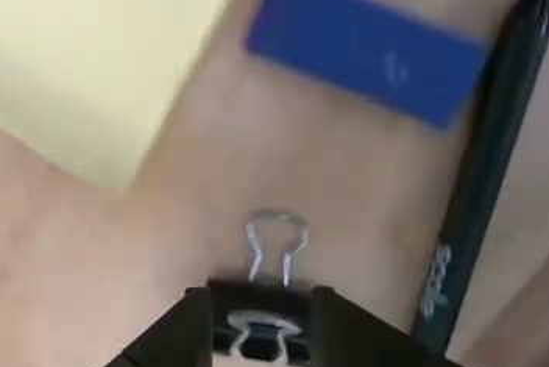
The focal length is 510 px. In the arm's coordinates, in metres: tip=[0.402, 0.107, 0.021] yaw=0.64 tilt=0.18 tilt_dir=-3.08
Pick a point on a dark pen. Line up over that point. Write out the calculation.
Dark pen: pixel (482, 206)
Spot straight below the gripper: (275, 271)
Gap right in the image ≈ 0.049 m
Gap up in the image ≈ 0.020 m
Image right, in the arm's axes = (cos(yaw), sin(yaw)) = (cos(0.64), sin(0.64)) = (0.802, 0.597)
Image up, in the arm's axes = (-sin(yaw), cos(yaw)) = (-0.597, 0.802)
Move = gap right · image right + gap up · image up = 0.049 · (0.802, 0.597) + 0.020 · (-0.597, 0.802) = (0.027, 0.045) m
Target = tip + move = (0.402, 0.107) + (0.027, 0.045) = (0.429, 0.152) m
Distance to move = √(0.027² + 0.045²) = 0.052 m
Lined up to begin with (within 0.02 m)? 0.052 ≥ 0.02, so no
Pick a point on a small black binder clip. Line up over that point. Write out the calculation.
Small black binder clip: pixel (264, 330)
Spot straight below the gripper: (275, 271)
Gap right in the image ≈ -0.003 m
Gap up in the image ≈ -0.015 m
Image right, in the arm's axes = (cos(yaw), sin(yaw)) = (cos(0.64), sin(0.64)) = (0.802, 0.597)
Image up, in the arm's axes = (-sin(yaw), cos(yaw)) = (-0.597, 0.802)
Move = gap right · image right + gap up · image up = -0.003 · (0.802, 0.597) + (-0.015) · (-0.597, 0.802) = (0.007, -0.014) m
Target = tip + move = (0.402, 0.107) + (0.007, -0.014) = (0.409, 0.093) m
Distance to move = √(0.007² + (-0.014)²) = 0.016 m
Lined up to begin with (within 0.02 m)? 0.016 < 0.02, so yes
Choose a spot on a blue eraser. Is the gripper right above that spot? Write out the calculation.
Blue eraser: pixel (367, 46)
Spot straight below the gripper: (275, 271)
Gap right in the image ≈ 0.018 m
Gap up in the image ≈ 0.056 m
Image right, in the arm's axes = (cos(yaw), sin(yaw)) = (cos(0.64), sin(0.64)) = (0.802, 0.597)
Image up, in the arm's axes = (-sin(yaw), cos(yaw)) = (-0.597, 0.802)
Move = gap right · image right + gap up · image up = 0.018 · (0.802, 0.597) + 0.056 · (-0.597, 0.802) = (-0.019, 0.056) m
Target = tip + move = (0.402, 0.107) + (-0.019, 0.056) = (0.383, 0.163) m
Distance to move = √((-0.019)² + 0.056²) = 0.059 m
Lined up (within 0.02 m)? 0.059 ≥ 0.02, so no
